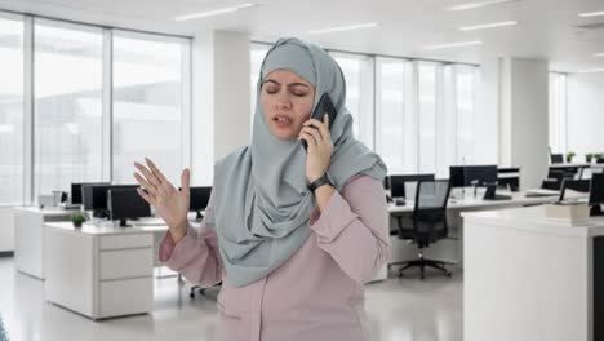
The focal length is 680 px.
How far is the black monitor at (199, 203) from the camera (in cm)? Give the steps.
Edges: (199, 186), (199, 219)
Actual span ≈ 36.6 cm
Span in pixels = 219 - 186 = 33 px
Distance from the camera = focal length × actual span / span in pixels = 680 × 36.6 / 33 = 754.2 cm
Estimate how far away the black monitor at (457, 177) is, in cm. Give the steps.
Edges: (457, 165), (457, 187)
Actual span ≈ 29.7 cm
Span in pixels = 187 - 165 = 22 px
Distance from the camera = focal length × actual span / span in pixels = 680 × 29.7 / 22 = 918.0 cm
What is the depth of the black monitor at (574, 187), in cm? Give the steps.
Edges: (559, 189), (589, 189)
Actual span ≈ 30.6 cm
Span in pixels = 589 - 559 = 30 px
Distance from the camera = focal length × actual span / span in pixels = 680 × 30.6 / 30 = 693.6 cm
